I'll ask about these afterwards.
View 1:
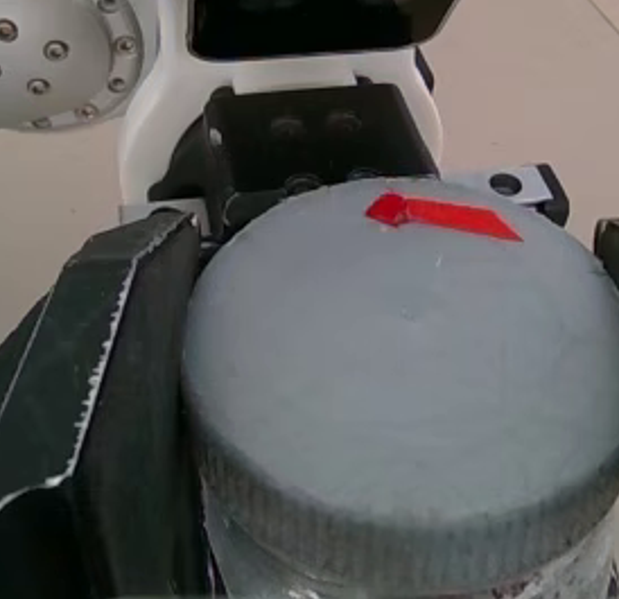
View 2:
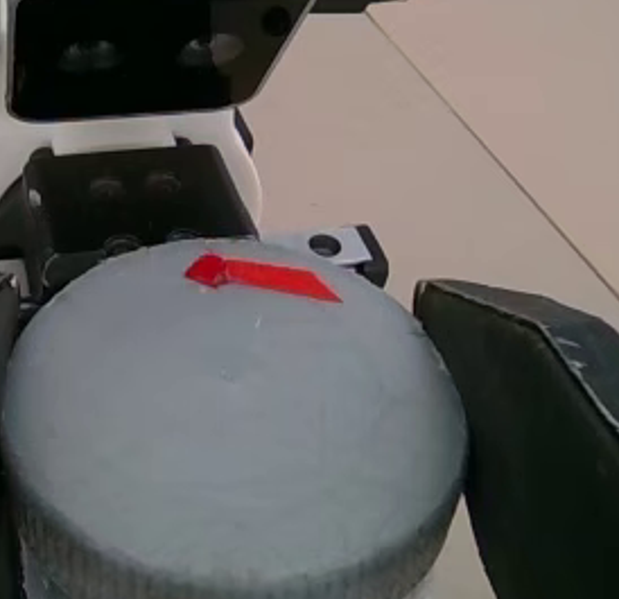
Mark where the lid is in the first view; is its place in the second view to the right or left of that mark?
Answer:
Left
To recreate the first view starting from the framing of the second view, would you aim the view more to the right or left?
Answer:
Left
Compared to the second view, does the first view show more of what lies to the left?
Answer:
Yes
